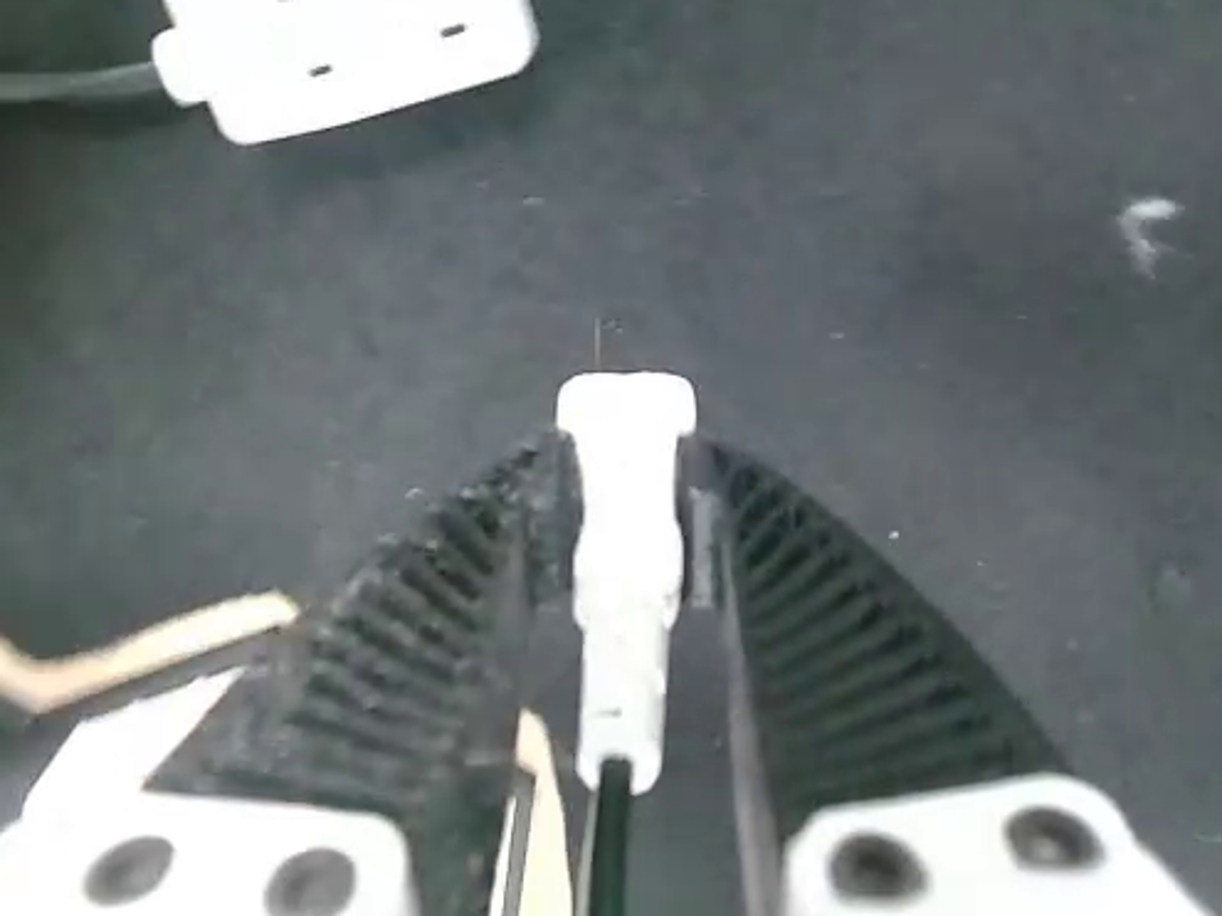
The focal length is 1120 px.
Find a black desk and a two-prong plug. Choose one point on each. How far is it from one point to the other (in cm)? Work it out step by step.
Black desk: at (1097, 43), depth ≈ 19.2 cm
Two-prong plug: at (623, 490), depth ≈ 12.9 cm
Difference in the image plane ≈ 10.2 cm
Depth difference = 19.2 − 12.9 = 6.3 cm
Total distance = √(difference in the image plane² + depth difference²) = √(10.2² + 6.3²) = 12.0 cm
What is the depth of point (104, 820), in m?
0.08
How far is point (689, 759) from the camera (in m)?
0.24
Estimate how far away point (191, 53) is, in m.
0.17
